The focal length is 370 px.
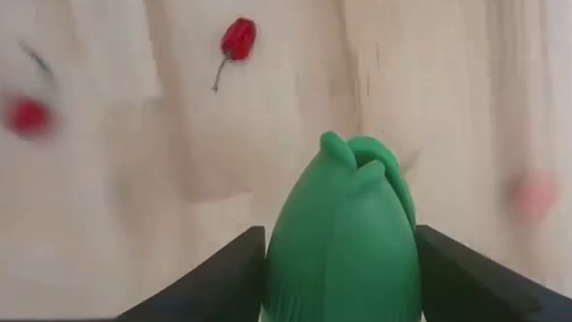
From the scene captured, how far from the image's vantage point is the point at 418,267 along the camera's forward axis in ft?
0.301

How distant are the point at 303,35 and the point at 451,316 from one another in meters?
0.234

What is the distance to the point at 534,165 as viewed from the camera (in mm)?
295

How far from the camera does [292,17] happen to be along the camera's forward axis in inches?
10.71

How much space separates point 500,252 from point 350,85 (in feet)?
0.624

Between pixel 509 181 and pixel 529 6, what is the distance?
141 mm

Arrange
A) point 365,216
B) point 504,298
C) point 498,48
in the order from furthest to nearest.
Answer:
point 498,48, point 365,216, point 504,298

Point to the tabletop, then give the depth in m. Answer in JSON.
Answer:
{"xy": [173, 219], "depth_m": 0.275}

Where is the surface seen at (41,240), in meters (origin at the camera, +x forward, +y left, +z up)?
(0.269, 0.175, -0.057)

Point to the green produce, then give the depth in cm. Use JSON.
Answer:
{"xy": [342, 257], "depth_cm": 8.3}

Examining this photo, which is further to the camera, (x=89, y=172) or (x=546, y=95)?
(x=546, y=95)

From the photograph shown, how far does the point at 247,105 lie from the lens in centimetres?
27.4

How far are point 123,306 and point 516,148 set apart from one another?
0.335 meters

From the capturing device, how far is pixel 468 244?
0.296 meters

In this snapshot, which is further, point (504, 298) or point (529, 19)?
point (529, 19)

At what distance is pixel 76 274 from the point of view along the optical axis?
27.3 cm

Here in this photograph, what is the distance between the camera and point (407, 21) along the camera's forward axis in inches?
10.97

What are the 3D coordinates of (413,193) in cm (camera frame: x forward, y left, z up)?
(28.8, -10.2, -2.6)

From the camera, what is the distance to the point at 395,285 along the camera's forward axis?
86 mm
